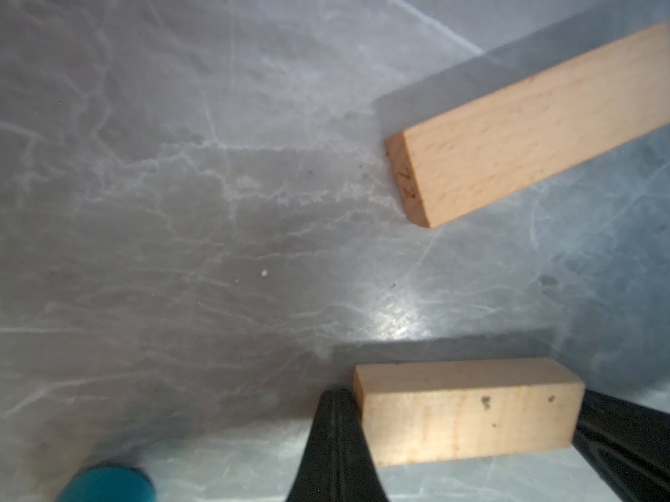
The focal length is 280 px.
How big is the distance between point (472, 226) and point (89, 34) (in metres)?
0.114

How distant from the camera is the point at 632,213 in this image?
9.7 centimetres

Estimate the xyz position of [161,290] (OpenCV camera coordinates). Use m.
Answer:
(-0.051, 0.011, 0.083)

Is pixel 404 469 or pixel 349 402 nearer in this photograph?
pixel 349 402

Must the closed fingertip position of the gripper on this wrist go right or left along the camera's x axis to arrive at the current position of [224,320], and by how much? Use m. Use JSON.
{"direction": "left", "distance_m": 0.034}

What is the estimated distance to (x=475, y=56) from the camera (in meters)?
0.079

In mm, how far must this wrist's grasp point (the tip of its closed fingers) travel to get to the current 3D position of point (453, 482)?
64

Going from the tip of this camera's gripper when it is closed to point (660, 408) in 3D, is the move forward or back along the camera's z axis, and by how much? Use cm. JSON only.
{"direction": "forward", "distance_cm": 2.5}

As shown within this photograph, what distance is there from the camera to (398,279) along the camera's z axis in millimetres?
91

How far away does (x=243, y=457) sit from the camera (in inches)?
3.89

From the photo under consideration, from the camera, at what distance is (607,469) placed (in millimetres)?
95

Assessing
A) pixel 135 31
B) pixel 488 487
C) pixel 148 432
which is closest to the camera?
pixel 135 31

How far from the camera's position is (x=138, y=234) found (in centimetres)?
7.9

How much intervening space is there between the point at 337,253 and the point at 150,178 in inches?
2.17

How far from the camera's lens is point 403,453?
8.8 cm

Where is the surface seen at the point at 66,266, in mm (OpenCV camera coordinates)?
(-74, 4, 78)

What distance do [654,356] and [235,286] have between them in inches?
6.45

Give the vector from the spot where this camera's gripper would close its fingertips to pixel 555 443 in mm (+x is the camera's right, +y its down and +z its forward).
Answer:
(75, 11, 1)

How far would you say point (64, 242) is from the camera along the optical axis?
0.252 feet

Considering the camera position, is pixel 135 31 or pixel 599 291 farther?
pixel 599 291

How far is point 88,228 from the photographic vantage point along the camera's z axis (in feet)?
0.252

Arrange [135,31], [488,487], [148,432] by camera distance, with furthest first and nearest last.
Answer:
[488,487]
[148,432]
[135,31]

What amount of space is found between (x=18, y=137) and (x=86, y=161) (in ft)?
0.051

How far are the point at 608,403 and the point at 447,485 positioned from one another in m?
0.064

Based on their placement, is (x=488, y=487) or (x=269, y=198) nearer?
(x=269, y=198)

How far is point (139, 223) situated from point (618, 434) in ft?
0.504

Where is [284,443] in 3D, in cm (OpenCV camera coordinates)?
(-1.7, 6.3, 10.0)
